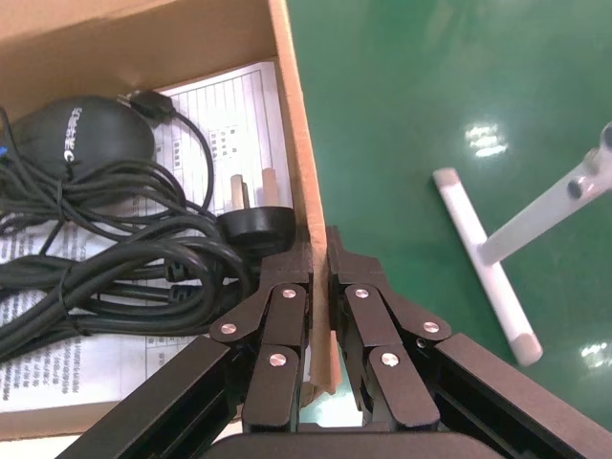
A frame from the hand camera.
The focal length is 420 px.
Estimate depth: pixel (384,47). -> About 1.128 m from the camera.
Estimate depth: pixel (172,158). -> About 0.244 m from the camera.
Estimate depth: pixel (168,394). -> About 0.081 m from the camera.
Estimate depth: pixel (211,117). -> About 0.248 m from the camera.
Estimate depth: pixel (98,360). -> About 0.204 m from the camera.
